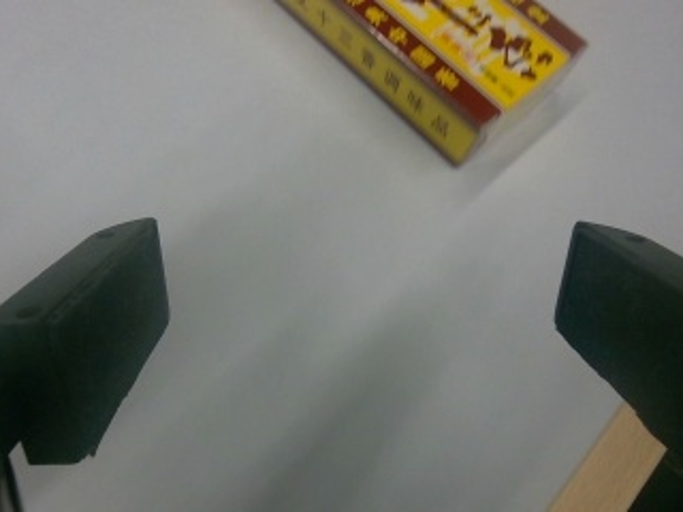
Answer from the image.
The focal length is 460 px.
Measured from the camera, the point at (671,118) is 19 cm away.
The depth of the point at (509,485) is 13 cm.
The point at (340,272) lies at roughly 15 cm from the camera.
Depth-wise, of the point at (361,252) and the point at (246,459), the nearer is the point at (246,459).
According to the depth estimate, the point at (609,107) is 19 cm from the camera.
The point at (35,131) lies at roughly 15 cm from the camera.
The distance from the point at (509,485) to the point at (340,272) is 8 cm.
